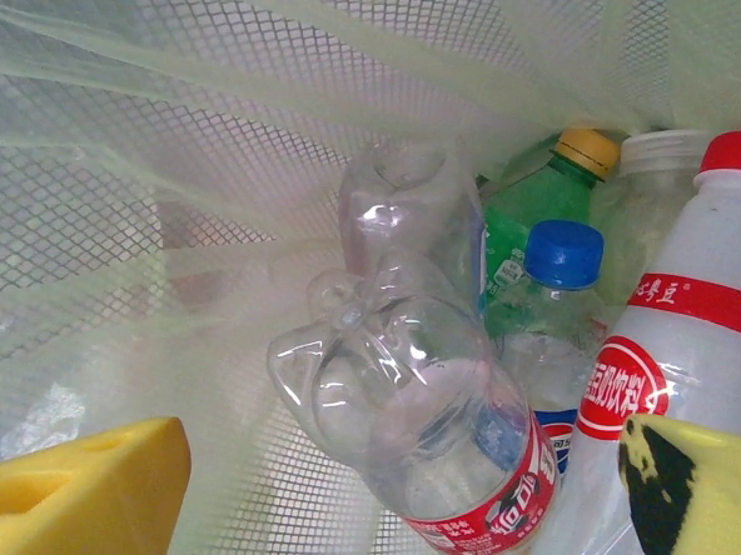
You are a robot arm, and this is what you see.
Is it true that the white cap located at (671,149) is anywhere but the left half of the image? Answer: yes
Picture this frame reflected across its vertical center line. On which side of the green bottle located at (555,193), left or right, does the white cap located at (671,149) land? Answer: left
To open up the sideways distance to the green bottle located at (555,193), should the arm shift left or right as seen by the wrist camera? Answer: left
